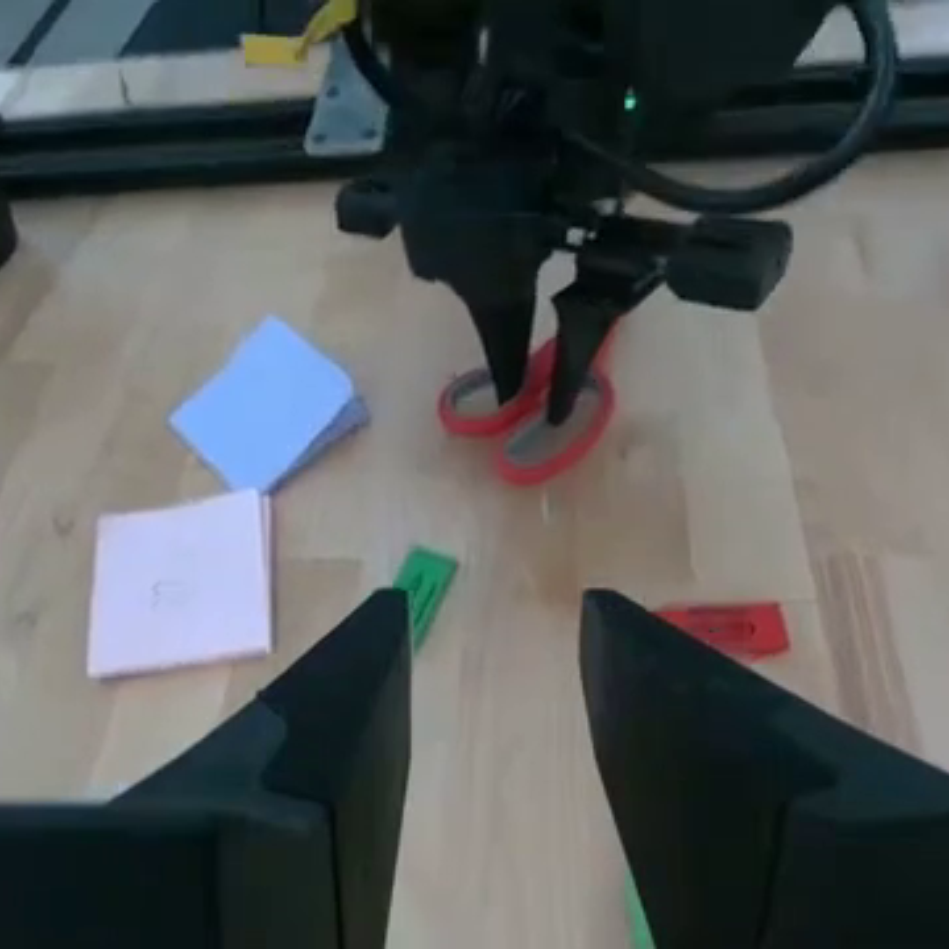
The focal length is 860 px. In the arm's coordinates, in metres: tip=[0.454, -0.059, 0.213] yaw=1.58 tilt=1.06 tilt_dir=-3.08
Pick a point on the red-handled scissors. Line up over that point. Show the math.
Red-handled scissors: at (533, 428)
Where the gripper would land: below the picture
Offset right in the picture ~ 0.023 m
Offset up in the picture ~ 0.222 m
Picture right, in the arm's axes = (cos(yaw), sin(yaw)) = (cos(1.58), sin(1.58)) = (-0.009, 1.000)
Picture up, in the arm's axes = (-sin(yaw), cos(yaw)) = (-1.000, -0.009)
Move = offset right * picture right + offset up * picture up = 0.023 * (-0.009, 1.000) + 0.222 * (-1.000, -0.009) = (-0.222, 0.021) m
New position = tip + move = (0.454, -0.059) + (-0.222, 0.021) = (0.232, -0.038) m
Length of the move = sqrt((-0.222)**2 + 0.021**2) = 0.223 m
Already lined up (within 0.02 m)? 0.223 >= 0.02, so no
